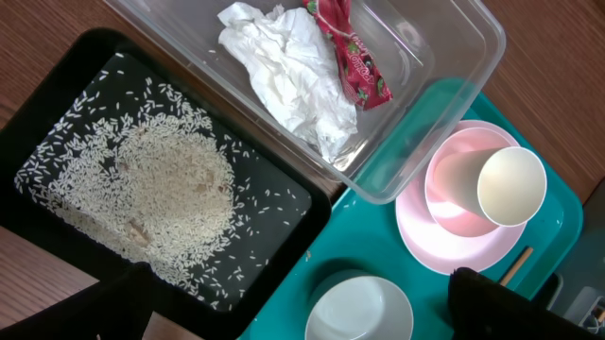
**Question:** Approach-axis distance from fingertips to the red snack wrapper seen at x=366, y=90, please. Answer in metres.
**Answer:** 0.22 m.

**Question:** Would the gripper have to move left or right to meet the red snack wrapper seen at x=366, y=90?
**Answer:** Right.

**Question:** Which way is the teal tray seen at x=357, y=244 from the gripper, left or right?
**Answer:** Right.

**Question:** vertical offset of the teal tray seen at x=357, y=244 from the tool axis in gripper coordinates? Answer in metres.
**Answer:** Down: 0.16 m.

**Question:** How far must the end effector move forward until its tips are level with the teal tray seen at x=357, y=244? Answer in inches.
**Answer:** 8 in.

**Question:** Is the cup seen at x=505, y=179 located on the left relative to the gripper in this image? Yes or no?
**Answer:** No.

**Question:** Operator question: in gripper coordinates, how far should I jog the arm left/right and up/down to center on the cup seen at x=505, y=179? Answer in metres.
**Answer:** Right: 0.20 m / down: 0.07 m.

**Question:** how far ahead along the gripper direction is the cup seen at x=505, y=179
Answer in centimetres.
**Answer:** 20 cm.

